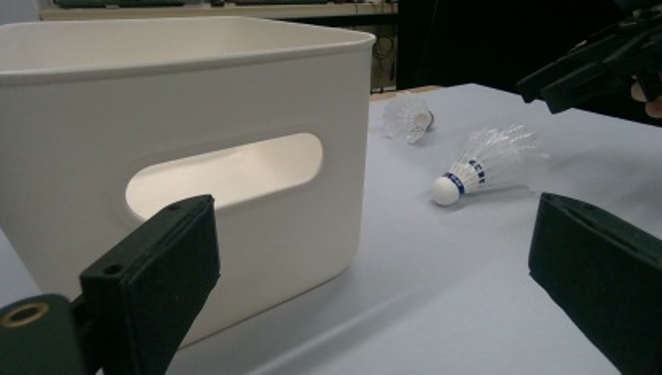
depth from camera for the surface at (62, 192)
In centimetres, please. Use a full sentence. The surface at (62, 192) sits 12.1 cm from the camera.
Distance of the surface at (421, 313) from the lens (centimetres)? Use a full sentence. In this image, the depth of the surface at (421, 313) is roughly 20.9 cm.
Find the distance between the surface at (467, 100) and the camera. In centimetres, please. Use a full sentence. The depth at the surface at (467, 100) is 60.4 cm.
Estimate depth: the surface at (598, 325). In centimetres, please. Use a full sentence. From the viewpoint of this photo, the surface at (598, 325) is 7.0 cm away.
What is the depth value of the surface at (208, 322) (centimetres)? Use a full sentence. Seen from the camera, the surface at (208, 322) lies at a depth of 18.3 cm.
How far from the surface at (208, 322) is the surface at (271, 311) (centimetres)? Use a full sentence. The surface at (208, 322) lies at a distance from the surface at (271, 311) of about 4.1 cm.
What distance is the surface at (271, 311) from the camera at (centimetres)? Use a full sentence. In camera coordinates, the surface at (271, 311) has a depth of 21.3 cm.
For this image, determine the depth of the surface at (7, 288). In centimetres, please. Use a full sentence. From where the picture was taken, the surface at (7, 288) is about 23.2 cm away.
